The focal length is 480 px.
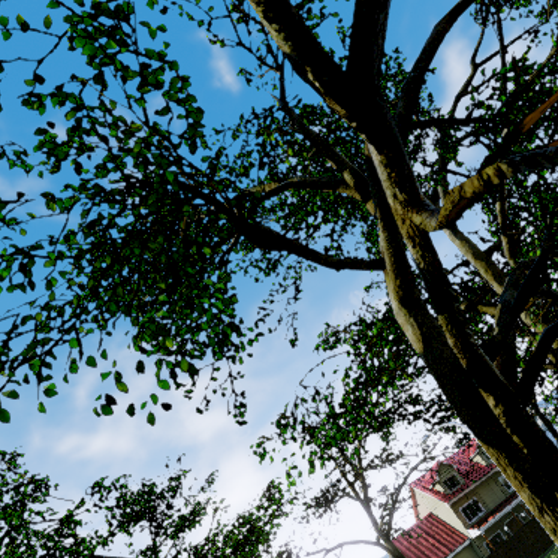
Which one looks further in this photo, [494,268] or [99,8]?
[494,268]

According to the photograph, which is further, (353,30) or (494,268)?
(494,268)

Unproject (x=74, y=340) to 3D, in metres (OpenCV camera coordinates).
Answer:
(-1.72, 0.52, 4.40)

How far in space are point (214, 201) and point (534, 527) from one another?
4013 cm

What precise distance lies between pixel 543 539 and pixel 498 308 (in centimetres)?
3770

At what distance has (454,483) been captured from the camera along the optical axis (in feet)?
125

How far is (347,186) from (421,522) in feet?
145

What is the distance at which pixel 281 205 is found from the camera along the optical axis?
75.6ft

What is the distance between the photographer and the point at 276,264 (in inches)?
1154

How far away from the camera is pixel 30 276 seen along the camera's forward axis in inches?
201

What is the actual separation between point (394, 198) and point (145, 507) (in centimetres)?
1853

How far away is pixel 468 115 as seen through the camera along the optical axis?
6.10 m

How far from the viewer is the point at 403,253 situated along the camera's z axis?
5034 mm

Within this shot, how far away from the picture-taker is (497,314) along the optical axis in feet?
17.9

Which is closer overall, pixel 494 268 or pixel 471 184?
pixel 471 184

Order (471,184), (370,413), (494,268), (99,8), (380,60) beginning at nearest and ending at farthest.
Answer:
1. (471,184)
2. (99,8)
3. (380,60)
4. (370,413)
5. (494,268)

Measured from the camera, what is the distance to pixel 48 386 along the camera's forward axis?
3853mm

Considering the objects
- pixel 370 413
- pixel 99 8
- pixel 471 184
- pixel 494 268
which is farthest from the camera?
pixel 494 268

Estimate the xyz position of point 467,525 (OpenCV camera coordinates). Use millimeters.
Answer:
(15886, 20435, 38463)

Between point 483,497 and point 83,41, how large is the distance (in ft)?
151

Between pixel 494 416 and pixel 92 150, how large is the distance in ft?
14.3

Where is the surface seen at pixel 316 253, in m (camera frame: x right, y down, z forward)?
(0.48, -0.31, 5.60)

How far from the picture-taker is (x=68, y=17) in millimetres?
3516
